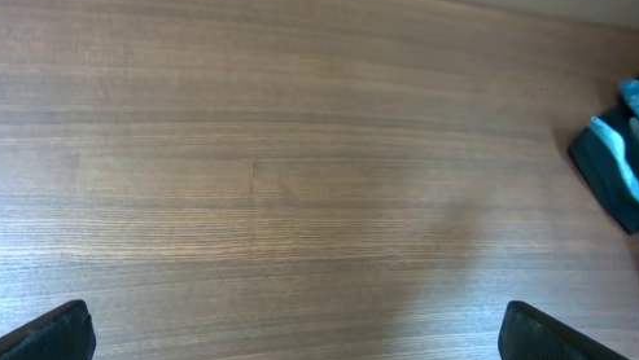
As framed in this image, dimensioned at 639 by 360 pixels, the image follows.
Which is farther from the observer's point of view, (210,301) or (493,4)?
(493,4)

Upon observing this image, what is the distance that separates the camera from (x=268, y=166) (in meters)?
0.434

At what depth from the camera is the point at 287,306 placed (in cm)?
38.5

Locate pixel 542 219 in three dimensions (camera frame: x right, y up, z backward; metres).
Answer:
(0.269, -0.048, -0.519)

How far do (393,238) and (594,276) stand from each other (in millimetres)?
260

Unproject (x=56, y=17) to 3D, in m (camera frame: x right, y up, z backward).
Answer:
(-0.277, 0.171, -0.424)

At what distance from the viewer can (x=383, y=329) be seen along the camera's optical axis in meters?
0.404

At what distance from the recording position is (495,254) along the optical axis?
47.7cm

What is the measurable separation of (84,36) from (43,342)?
440 mm

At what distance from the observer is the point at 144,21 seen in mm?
455

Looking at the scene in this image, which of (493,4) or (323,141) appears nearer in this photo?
(323,141)

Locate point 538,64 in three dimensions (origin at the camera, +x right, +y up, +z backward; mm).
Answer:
(325, 173, -634)

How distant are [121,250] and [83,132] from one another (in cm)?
12.2

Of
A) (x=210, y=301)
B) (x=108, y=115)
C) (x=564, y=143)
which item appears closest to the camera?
(x=210, y=301)

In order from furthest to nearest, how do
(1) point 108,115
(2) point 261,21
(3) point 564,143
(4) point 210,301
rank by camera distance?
(3) point 564,143 → (2) point 261,21 → (1) point 108,115 → (4) point 210,301

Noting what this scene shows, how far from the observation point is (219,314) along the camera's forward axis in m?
0.364

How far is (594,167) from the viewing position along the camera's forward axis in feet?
1.839

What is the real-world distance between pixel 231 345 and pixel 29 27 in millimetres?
374

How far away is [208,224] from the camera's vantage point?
391 millimetres

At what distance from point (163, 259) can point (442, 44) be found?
0.458 metres

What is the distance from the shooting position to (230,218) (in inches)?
15.76

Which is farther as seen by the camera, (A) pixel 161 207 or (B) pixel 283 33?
(B) pixel 283 33

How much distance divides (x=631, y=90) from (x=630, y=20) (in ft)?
0.611
